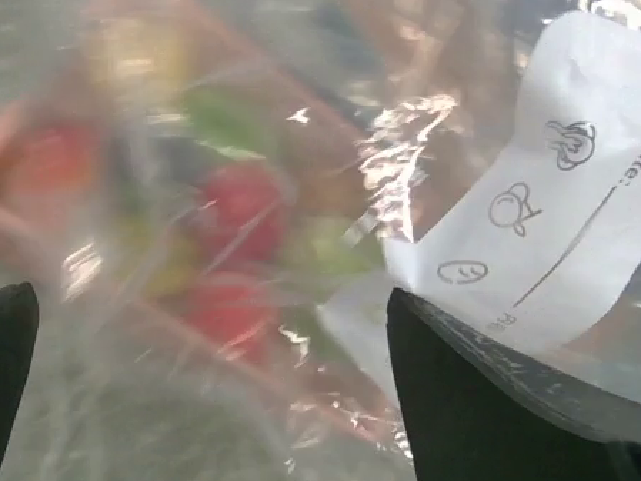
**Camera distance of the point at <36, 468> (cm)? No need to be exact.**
~34 centimeters

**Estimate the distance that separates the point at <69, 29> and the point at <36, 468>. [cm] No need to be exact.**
~32 centimeters

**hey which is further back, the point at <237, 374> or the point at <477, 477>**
The point at <237, 374>

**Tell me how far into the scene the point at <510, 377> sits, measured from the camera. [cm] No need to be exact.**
~10 centimeters

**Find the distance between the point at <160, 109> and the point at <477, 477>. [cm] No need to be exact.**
~38 centimeters

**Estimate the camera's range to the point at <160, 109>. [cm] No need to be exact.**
~43 centimeters

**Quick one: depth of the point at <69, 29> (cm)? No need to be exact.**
~45 centimeters

